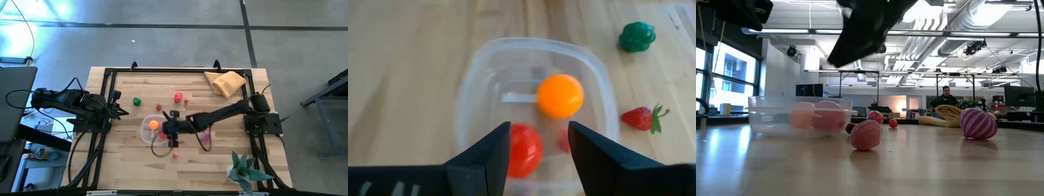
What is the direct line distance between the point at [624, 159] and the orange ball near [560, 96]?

5.6 inches

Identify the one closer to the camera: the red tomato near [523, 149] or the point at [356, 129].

the red tomato near [523, 149]

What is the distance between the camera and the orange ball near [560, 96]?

7.9 inches

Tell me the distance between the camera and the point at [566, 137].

9.0 inches

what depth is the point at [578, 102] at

8.0 inches

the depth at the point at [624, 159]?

2.4 inches

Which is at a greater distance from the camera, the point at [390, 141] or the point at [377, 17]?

the point at [377, 17]

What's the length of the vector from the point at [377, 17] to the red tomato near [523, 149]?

12.0 inches

